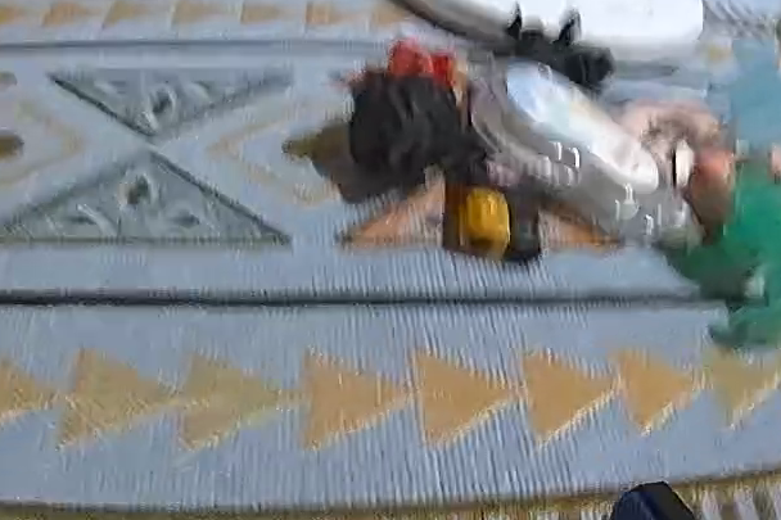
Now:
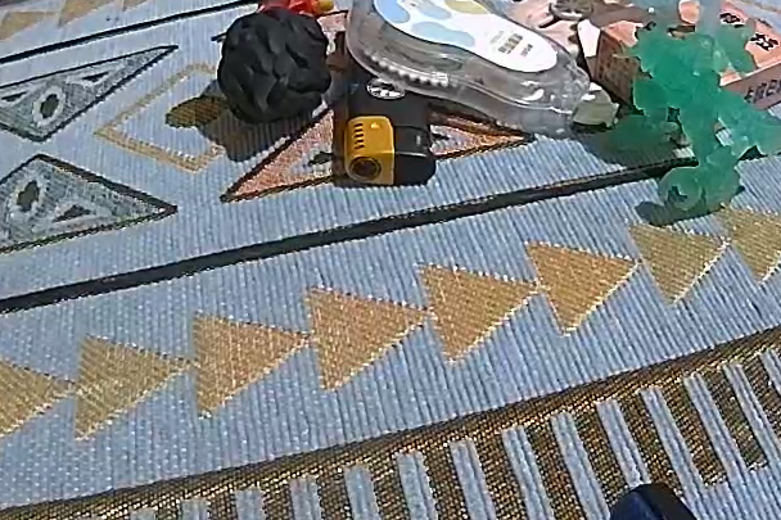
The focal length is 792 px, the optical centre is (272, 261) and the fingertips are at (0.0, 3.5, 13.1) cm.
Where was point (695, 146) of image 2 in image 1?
[765, 284]
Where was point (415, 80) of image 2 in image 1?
[532, 167]
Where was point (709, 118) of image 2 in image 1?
out of view
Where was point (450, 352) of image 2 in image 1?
[540, 431]
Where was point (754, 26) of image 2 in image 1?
out of view
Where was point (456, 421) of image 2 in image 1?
[541, 496]
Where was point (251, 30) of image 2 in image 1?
[393, 87]
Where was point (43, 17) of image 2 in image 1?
[155, 12]
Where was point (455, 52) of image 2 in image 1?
[574, 149]
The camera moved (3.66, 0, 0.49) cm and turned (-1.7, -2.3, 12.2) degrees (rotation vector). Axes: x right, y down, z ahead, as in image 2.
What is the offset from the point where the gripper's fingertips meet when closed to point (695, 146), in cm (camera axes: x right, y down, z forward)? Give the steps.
In image 1: (765, 284)
Lens distortion: too large to triangulate
Depth ≈ 17.4 cm
Right of the camera ≈ 10.4 cm
Down from the camera ≈ -2.8 cm
From the fingertips = (right, down, depth) − fingertips = (10.4, -2.8, 17.4) − (0.0, 3.5, 13.1) = (10.4, -6.3, 4.3) cm
Between the fingers? no
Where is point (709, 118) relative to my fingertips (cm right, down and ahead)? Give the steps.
In image 1: out of view, so can't triangulate
Depth ≈ 17.3 cm
Right of the camera ≈ 10.9 cm
Down from the camera ≈ -3.5 cm
From the fingertips = (right, down, depth) − fingertips = (10.9, -3.5, 17.3) − (0.0, 3.5, 13.1) = (10.9, -7.0, 4.2) cm
Between the fingers? no
